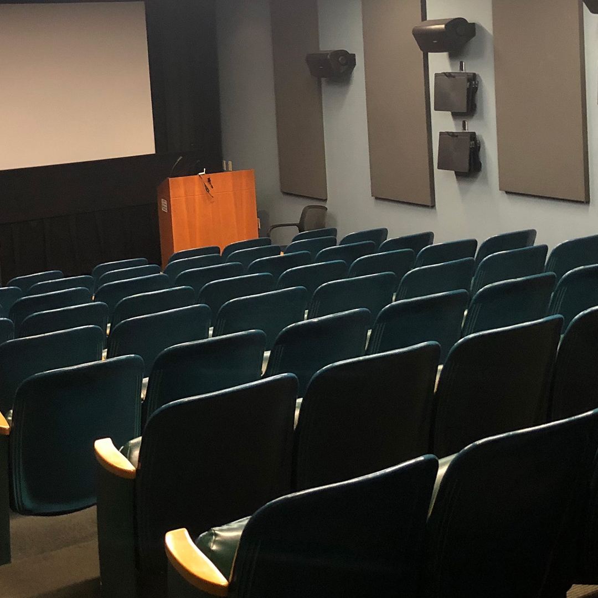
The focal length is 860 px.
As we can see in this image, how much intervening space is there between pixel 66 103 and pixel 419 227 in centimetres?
496

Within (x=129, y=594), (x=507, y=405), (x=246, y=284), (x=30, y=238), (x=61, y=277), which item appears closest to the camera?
(x=129, y=594)

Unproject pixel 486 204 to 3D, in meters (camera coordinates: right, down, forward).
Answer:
(1.79, -0.90, 8.23)

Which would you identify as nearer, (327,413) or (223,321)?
(327,413)

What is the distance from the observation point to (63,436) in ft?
9.95

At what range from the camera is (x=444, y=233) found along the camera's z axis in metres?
8.88

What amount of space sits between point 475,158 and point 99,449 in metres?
6.34

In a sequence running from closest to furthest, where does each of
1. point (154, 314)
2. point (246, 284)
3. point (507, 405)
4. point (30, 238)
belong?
1. point (507, 405)
2. point (154, 314)
3. point (246, 284)
4. point (30, 238)

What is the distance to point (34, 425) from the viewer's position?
9.73ft

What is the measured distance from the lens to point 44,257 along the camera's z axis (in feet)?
36.6

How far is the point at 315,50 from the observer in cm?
1040

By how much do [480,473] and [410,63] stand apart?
7694 mm

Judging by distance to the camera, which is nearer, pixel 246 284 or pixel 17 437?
pixel 17 437

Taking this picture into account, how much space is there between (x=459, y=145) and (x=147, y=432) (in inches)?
256

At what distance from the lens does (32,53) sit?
10.7 m

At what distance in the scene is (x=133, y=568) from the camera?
2.41 m

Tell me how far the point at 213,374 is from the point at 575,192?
4940 mm

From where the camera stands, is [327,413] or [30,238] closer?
[327,413]

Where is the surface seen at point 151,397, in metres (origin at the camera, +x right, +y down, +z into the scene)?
(-0.53, 0.36, 3.10)

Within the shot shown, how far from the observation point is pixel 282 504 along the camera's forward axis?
5.20ft

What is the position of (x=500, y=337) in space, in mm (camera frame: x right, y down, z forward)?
(646, 123, 2758)

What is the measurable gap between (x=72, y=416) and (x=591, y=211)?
5333 millimetres

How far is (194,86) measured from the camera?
1230cm
